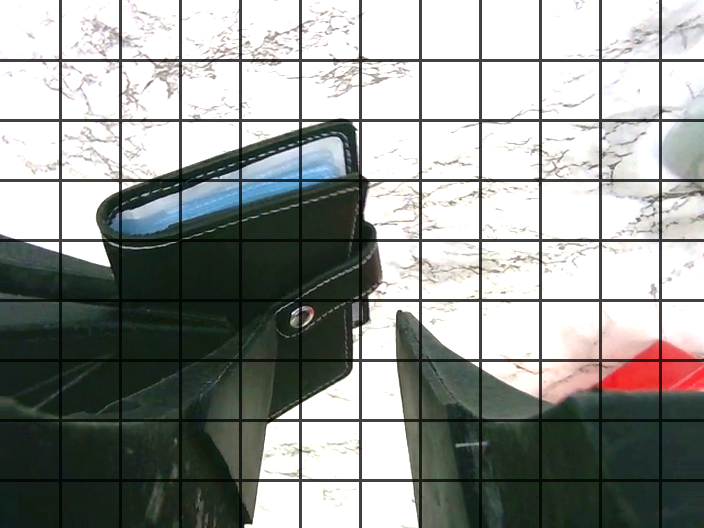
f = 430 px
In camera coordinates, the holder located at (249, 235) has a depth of 11.8 cm.
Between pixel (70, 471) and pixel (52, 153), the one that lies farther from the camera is pixel (52, 153).
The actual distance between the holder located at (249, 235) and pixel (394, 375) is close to 21.0 cm.
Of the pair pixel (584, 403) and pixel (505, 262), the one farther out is pixel (505, 262).
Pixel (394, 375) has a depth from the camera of 30.2 cm.
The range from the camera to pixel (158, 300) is 12.0 cm.
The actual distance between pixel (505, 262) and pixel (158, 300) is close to 21.8 cm.
